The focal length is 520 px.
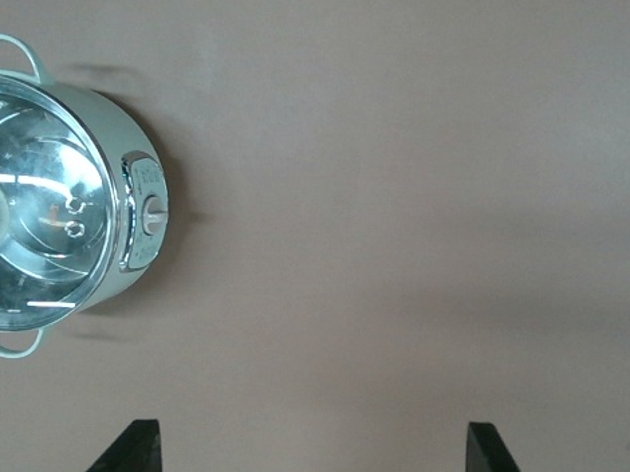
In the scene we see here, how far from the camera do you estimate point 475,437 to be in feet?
0.46

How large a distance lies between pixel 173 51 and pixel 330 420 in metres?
0.47

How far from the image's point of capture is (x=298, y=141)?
59.0cm

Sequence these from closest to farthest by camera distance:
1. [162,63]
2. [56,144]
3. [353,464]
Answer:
[56,144] → [162,63] → [353,464]

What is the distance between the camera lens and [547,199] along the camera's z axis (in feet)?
1.87

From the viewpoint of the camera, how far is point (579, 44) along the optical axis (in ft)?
1.78

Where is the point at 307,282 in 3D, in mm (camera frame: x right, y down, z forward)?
(-8, 55, 614)

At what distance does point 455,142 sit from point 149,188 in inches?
12.92

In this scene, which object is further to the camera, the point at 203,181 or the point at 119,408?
the point at 119,408

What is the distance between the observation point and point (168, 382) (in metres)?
0.65

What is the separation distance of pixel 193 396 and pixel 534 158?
49.5 cm

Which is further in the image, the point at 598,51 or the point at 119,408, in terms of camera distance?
the point at 119,408

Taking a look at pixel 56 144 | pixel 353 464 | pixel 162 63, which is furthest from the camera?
pixel 353 464

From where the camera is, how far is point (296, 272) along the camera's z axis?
61.3cm

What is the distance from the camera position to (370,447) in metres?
0.64

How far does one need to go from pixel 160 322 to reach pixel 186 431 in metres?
0.15

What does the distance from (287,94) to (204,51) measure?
102 millimetres

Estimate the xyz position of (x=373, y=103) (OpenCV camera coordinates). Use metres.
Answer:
(0.065, -0.145, 0.575)

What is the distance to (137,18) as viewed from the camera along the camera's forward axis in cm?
58.7

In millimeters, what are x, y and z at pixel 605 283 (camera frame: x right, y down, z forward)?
(336, 55, 578)

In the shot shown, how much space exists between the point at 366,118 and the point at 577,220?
0.867 feet

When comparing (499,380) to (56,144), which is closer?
(56,144)

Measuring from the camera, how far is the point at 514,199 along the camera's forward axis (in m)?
0.57
